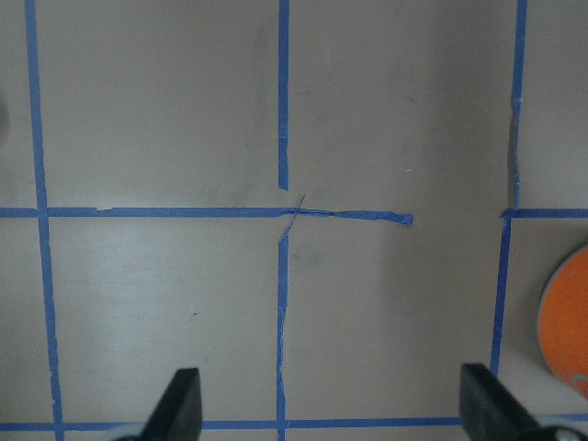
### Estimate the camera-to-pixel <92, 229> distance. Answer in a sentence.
Along the camera's viewing axis, pixel <92, 229> is 43.3 cm out.

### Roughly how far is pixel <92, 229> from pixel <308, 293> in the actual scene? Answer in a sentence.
Going straight from pixel <92, 229> to pixel <308, 293> covers 23.1 cm.

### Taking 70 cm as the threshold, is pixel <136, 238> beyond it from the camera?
No

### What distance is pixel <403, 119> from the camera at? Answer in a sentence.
The range from the camera to pixel <403, 119> is 43.2 cm.

